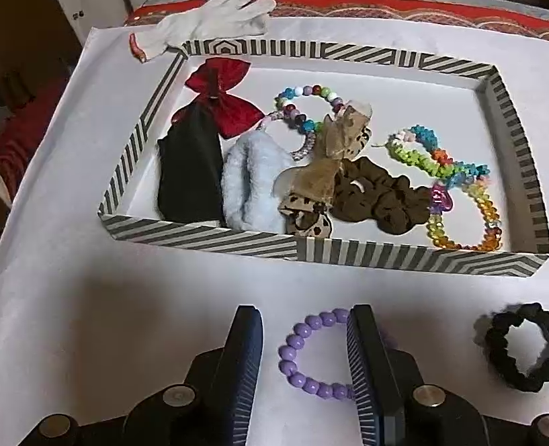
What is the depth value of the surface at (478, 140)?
0.346 meters.

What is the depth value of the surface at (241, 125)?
0.359 meters.

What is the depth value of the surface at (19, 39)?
0.847 meters.

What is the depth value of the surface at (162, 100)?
0.368 meters.

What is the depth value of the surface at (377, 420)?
0.074 meters.

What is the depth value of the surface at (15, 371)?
0.252 meters.

